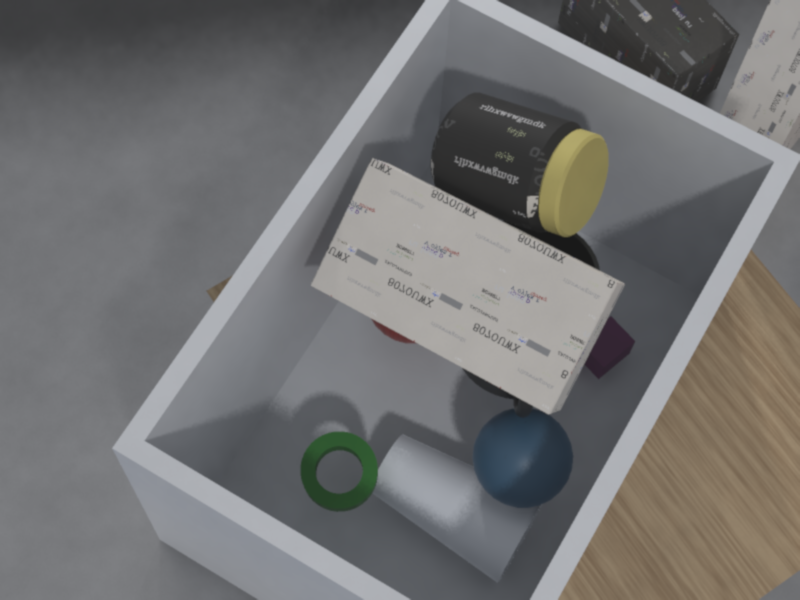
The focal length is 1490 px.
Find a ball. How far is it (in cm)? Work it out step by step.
Position in the image: (522, 458)
Edge pixels: (473, 458), (572, 458)
Apparent size = 572 - 473 = 99 px
Actual size ~ 6.5 cm
Distance = focal length * actual size / apparent size = 1490 * 6.5 / 99 = 97.8 cm
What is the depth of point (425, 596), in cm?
103.8
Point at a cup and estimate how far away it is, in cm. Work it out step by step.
Position in the image: (452, 505)
Edge pixels: (380, 465), (520, 543)
Apparent size = sqrt((520 - 380)**2 + (543 - 465)**2) = 160 px
Actual size ~ 10.9 cm
Distance = focal length * actual size / apparent size = 1490 * 10.9 / 160 = 101.5 cm
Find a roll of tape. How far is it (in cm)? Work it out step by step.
Position in the image: (331, 445)
Edge pixels: (339, 431), (339, 511)
Apparent size = 511 - 431 = 80 px
Actual size ~ 5.4 cm
Distance = focal length * actual size / apparent size = 1490 * 5.4 / 80 = 100.6 cm
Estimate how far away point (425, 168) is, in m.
1.16
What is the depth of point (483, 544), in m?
1.00
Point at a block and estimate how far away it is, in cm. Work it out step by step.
Position in the image: (609, 348)
Edge pixels: (587, 367), (624, 330)
Apparent size = sqrt((624 - 587)**2 + (367 - 330)**2) = 52 px
Actual size ~ 3.9 cm
Distance = focal length * actual size / apparent size = 1490 * 3.9 / 52 = 111.8 cm
